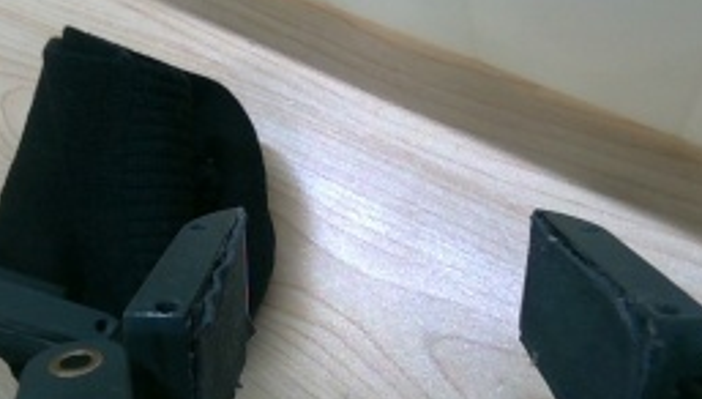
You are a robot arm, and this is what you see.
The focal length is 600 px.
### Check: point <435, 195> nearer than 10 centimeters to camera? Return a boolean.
False

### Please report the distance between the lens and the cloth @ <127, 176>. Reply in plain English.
15.9 centimeters.

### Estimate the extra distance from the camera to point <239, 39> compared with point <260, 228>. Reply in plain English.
Around 4.4 centimeters deeper.

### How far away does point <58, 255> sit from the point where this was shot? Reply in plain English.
Around 16.2 centimeters.

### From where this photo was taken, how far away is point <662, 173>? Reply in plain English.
That's 15.6 centimeters.

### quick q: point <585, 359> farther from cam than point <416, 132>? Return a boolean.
False

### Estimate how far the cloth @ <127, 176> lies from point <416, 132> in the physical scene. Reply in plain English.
I'd say 8.4 centimeters.

